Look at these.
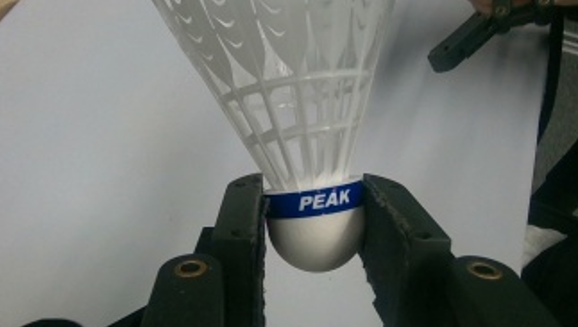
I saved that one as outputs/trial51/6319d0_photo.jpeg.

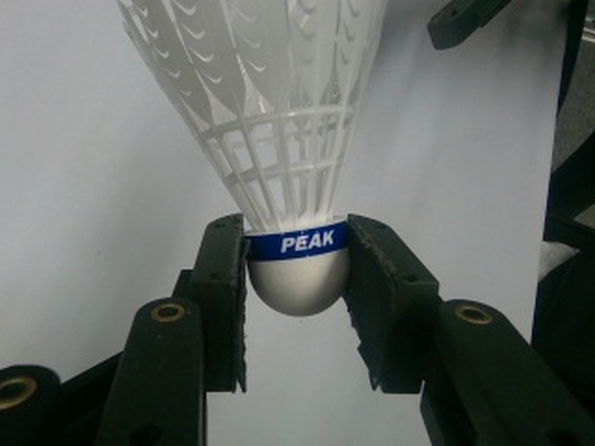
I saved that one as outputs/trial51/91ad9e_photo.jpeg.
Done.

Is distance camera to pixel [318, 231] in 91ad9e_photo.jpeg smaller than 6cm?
No
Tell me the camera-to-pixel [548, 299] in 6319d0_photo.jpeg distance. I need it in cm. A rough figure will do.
32
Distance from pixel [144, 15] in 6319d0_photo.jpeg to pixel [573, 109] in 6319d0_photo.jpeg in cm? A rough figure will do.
123
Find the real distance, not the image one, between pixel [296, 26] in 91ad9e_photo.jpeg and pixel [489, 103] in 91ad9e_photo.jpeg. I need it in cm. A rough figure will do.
27
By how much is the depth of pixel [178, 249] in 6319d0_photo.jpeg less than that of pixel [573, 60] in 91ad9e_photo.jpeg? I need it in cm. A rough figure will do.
7
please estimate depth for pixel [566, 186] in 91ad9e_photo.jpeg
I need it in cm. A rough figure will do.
47
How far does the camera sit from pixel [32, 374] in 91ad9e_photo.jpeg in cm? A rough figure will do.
5
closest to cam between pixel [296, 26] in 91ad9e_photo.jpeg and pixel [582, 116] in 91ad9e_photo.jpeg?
pixel [296, 26] in 91ad9e_photo.jpeg
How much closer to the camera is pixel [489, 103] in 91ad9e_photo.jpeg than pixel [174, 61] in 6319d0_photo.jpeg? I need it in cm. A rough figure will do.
6
